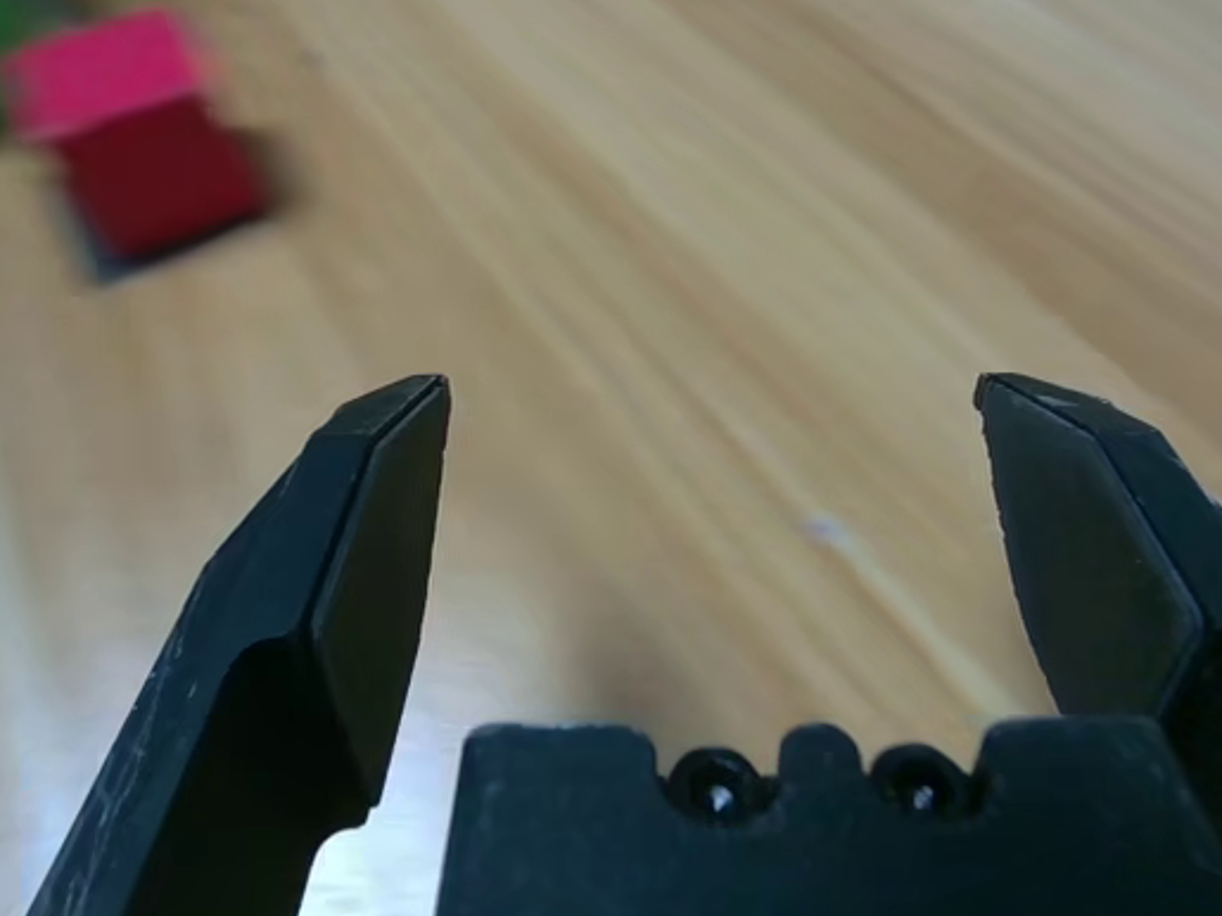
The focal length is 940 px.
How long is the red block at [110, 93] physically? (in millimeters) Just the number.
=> 54
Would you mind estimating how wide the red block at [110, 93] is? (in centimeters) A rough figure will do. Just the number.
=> 3
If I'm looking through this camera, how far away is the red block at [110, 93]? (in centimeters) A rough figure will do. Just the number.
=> 21
